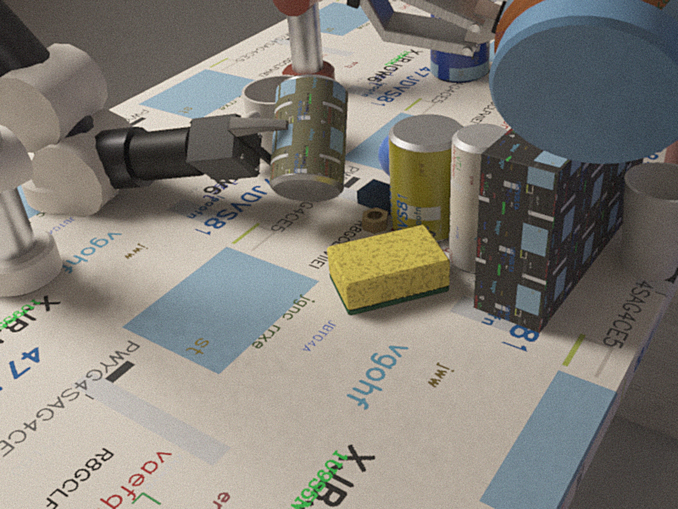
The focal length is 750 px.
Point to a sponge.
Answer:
[388, 270]

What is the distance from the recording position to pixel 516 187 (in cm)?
57.5

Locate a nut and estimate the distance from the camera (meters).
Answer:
(375, 220), 0.770 meters

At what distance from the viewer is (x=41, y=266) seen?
724 millimetres

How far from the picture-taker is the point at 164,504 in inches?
20.58

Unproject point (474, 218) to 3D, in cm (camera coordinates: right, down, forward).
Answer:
(12.1, -3.2, 67.0)

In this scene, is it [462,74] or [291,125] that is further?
[462,74]

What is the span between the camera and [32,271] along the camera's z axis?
0.72 m

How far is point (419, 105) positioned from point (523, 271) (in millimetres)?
460

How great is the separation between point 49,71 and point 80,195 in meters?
0.13

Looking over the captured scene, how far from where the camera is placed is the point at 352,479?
52.9cm

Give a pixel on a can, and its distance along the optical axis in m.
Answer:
[309,139], 0.719 m

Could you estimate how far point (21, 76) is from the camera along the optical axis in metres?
0.76

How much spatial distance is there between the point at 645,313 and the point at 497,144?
206 mm

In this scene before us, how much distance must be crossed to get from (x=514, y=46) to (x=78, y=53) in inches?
27.04

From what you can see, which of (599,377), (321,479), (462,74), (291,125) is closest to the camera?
(321,479)

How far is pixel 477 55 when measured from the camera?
104.2 cm

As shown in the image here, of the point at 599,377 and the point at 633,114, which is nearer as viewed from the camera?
the point at 633,114

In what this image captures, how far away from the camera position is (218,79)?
113.9 cm

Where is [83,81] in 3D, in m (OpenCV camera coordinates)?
(-0.277, -0.188, 0.813)
